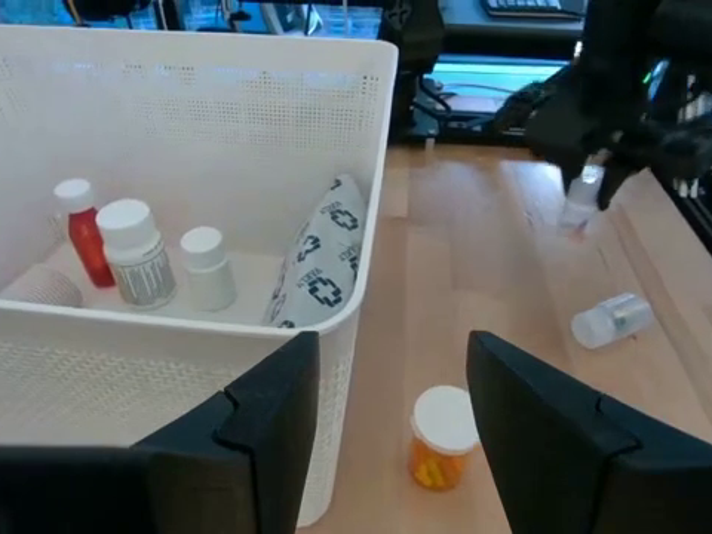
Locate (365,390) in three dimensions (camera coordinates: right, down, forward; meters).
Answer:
(0.008, 0.102, 0.397)

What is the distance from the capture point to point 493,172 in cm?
66.2

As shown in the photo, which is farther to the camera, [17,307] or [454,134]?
[454,134]

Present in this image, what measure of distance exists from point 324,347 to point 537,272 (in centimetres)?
41.0

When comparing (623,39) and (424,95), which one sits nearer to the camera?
(623,39)

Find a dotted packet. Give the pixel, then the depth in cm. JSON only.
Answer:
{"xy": [316, 269], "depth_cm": 33.9}

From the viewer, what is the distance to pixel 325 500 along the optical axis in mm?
292

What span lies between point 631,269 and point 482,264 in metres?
0.158

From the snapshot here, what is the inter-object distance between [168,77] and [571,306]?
42.2 cm

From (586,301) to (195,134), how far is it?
0.403 meters

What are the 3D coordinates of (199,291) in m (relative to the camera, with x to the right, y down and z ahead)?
(-0.139, 0.022, 0.419)

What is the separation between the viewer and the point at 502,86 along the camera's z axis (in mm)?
870

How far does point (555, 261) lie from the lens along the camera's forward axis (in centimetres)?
52.9

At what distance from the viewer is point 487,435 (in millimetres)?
93

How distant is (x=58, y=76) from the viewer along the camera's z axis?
39.0cm

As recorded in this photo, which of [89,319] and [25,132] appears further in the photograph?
[25,132]

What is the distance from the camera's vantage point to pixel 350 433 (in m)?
0.367

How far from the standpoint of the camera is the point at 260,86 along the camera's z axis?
375mm
